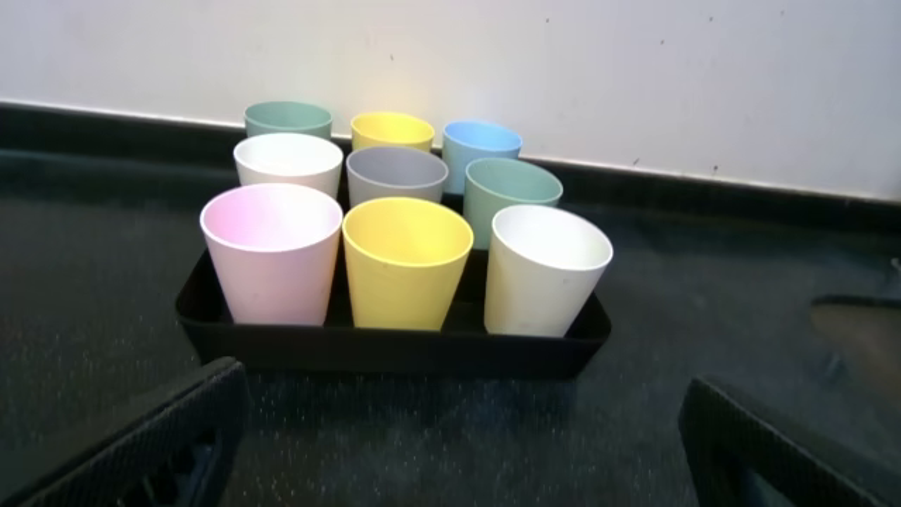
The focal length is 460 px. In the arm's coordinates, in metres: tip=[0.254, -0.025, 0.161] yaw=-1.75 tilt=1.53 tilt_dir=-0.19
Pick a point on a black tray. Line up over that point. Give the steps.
Black tray: at (396, 349)
Going straight down, the gripper lands: below the picture
Error right in the picture ≈ -0.019 m
Error up in the picture ≈ 0.137 m
Picture right, in the arm's axes = (cos(yaw), sin(yaw)) = (cos(-1.75), sin(-1.75)) = (-0.178, -0.984)
Picture up, in the arm's axes = (-sin(yaw), cos(yaw)) = (0.984, -0.178)
Move = error right × picture right + error up × picture up = -0.019 × (-0.178, -0.984) + 0.137 × (0.984, -0.178) = (0.138, -0.006) m
Goal = tip + move = (0.254, -0.025) + (0.138, -0.006) = (0.392, -0.031) m
Length of the move = √(0.138² + (-0.006)²) = 0.138 m
Already lined up (within 0.02 m)? 0.138 ≥ 0.02, so no
